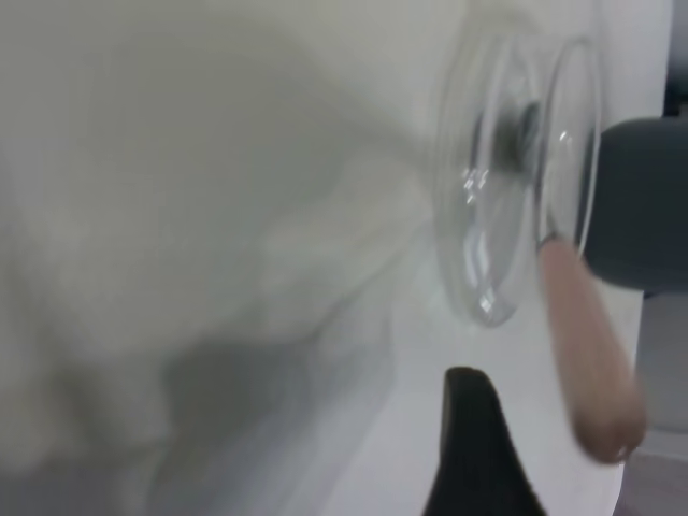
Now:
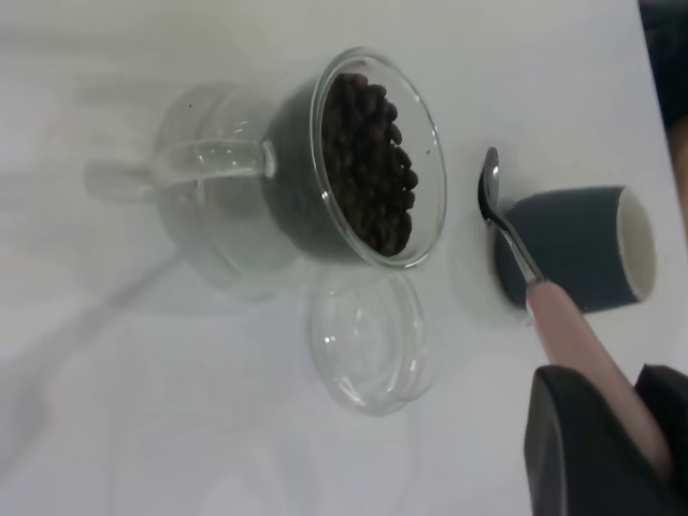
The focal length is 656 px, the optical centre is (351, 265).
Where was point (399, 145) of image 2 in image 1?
out of view
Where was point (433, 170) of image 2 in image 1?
out of view
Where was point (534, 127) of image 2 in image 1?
[625, 69]
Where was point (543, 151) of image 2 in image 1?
[623, 102]
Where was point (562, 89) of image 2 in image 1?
[640, 57]
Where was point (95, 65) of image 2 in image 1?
out of view
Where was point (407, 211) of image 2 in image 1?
out of view
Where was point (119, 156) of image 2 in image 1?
out of view
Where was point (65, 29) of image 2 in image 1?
out of view
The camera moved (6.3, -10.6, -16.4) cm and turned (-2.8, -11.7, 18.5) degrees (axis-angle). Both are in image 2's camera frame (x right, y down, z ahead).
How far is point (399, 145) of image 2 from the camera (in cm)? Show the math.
In image 1: out of view, so can't triangulate
Depth by eye: about 28.3 cm
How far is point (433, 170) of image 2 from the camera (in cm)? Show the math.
In image 1: out of view, so can't triangulate
Depth by eye: about 29.3 cm
